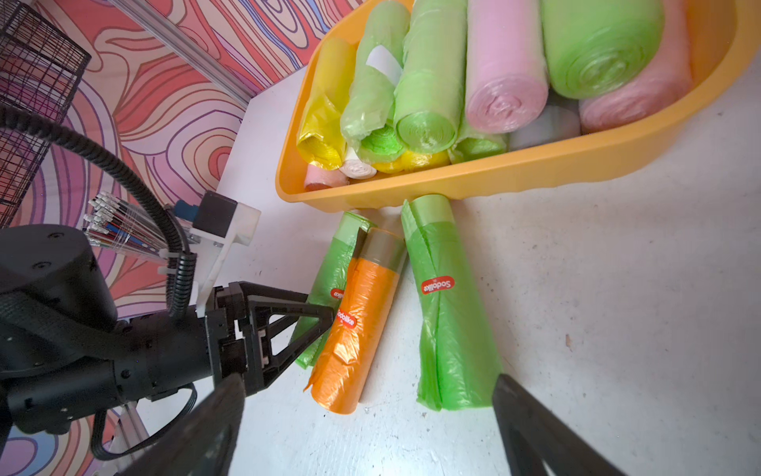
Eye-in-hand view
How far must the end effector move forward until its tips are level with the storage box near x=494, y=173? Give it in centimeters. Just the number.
10.6
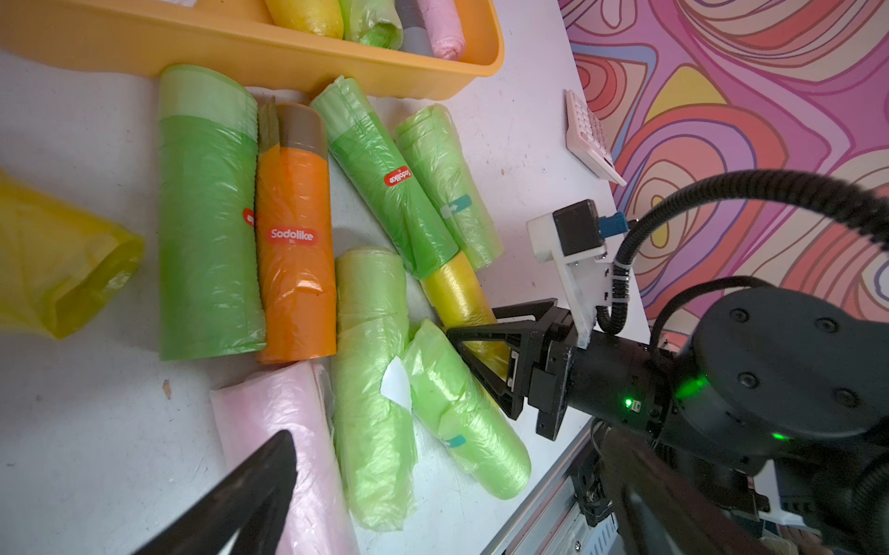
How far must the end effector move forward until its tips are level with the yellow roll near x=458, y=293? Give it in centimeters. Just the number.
15.9
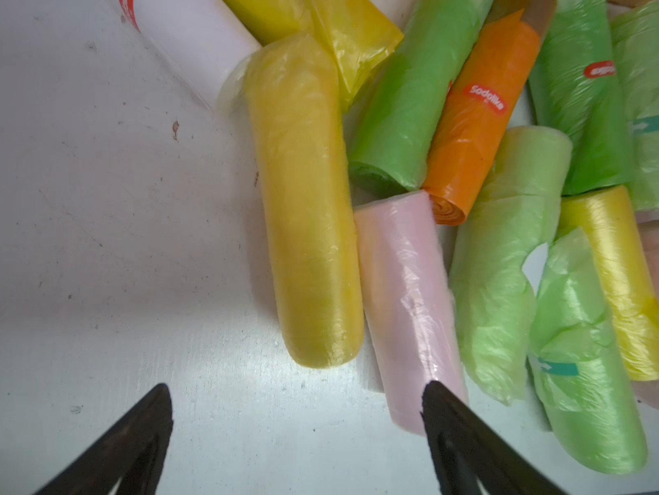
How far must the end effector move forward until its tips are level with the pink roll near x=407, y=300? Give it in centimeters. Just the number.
6.2
